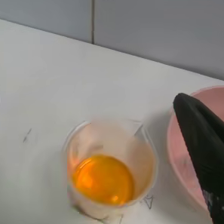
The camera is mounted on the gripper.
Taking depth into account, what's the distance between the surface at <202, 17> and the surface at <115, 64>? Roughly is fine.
approximately 0.13 m
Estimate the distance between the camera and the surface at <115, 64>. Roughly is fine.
approximately 0.40 m
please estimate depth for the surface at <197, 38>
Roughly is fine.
approximately 0.35 m
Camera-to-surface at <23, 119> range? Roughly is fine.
approximately 0.33 m
